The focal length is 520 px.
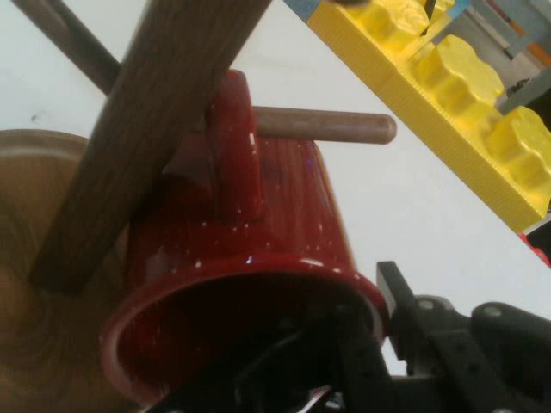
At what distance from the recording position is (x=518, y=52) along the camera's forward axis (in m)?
2.462

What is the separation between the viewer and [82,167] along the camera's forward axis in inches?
6.69

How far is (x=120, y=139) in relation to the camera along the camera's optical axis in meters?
0.157

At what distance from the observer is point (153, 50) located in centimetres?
13.2

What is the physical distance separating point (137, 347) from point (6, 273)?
0.091m

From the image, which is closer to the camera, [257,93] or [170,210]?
[170,210]

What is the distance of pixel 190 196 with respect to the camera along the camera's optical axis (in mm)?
162

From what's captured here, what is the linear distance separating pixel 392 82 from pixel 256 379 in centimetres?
70.0

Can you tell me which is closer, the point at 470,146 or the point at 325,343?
the point at 325,343

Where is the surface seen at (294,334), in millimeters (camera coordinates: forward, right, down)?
(129, 5, 32)

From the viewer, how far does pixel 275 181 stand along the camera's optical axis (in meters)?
0.164

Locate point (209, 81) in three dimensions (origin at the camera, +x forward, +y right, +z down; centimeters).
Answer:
(13.8, -1.8, -3.3)

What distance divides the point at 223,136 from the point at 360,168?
0.959ft

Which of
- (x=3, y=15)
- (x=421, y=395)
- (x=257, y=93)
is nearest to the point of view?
(x=421, y=395)

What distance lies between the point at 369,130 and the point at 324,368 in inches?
2.70

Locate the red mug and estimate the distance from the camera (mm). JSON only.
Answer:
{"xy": [284, 224], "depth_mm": 149}

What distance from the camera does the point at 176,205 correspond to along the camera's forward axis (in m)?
0.163

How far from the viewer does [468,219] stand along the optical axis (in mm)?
465
